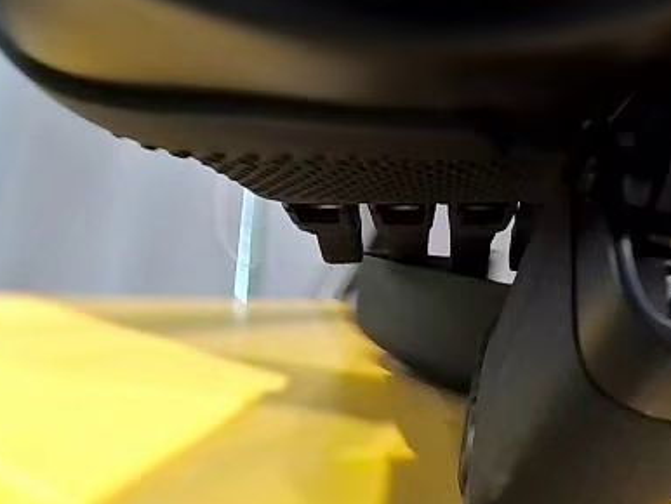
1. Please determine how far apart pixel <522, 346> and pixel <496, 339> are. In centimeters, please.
around 1.2 cm
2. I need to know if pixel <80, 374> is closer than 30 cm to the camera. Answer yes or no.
yes
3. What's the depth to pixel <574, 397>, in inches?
around 2.1 in
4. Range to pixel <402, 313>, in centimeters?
around 17.6 cm
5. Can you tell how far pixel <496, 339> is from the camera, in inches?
around 3.0 in
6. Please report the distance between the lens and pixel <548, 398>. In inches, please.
around 2.3 in
